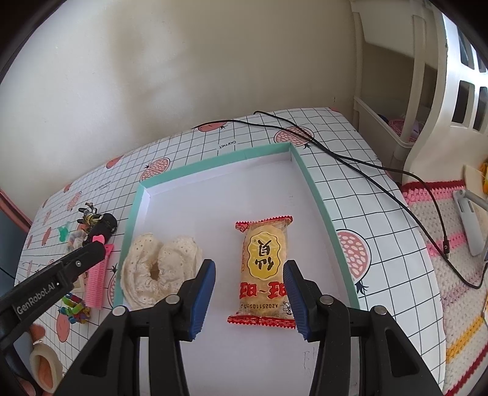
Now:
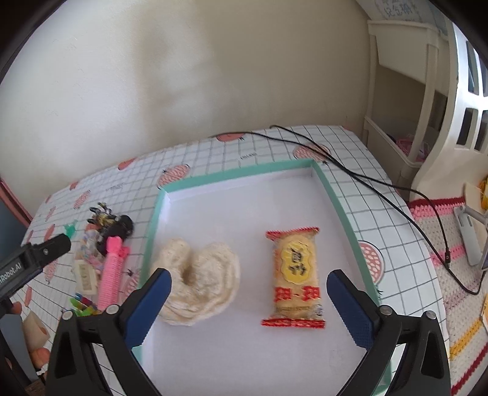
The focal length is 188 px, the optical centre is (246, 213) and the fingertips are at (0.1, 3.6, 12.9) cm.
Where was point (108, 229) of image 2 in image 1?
[93, 228]
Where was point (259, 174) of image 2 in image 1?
[235, 162]
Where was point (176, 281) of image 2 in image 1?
[144, 276]
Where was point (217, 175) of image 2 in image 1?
[193, 166]
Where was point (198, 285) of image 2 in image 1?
[162, 280]
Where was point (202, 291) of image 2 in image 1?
[166, 286]
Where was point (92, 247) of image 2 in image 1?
[79, 246]
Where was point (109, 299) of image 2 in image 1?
[94, 295]
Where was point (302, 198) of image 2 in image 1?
[279, 184]
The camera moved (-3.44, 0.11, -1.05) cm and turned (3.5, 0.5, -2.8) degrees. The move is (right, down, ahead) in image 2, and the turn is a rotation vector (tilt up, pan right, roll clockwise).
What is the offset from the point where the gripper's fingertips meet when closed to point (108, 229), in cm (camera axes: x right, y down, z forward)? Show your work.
In image 1: (93, 228)
Lens distortion: too large to triangulate
Depth by eye ≈ 22.4 cm
Right of the camera ≈ -20.6 cm
Down from the camera ≈ 2.3 cm
Offset = (right, down, depth) - fingertips = (-20.6, 2.3, 22.4) - (0.1, 3.6, 12.9) = (-20.7, -1.3, 9.5) cm
Would closing now pinch that exact spot? no
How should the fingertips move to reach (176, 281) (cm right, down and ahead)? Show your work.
In image 1: (144, 276)
Lens distortion: too large to triangulate
Depth by eye ≈ 14.9 cm
Right of the camera ≈ -6.2 cm
Down from the camera ≈ 5.9 cm
Offset = (right, down, depth) - fingertips = (-6.2, 5.9, 14.9) - (0.1, 3.6, 12.9) = (-6.3, 2.3, 2.0) cm
Would closing now pinch that exact spot? no
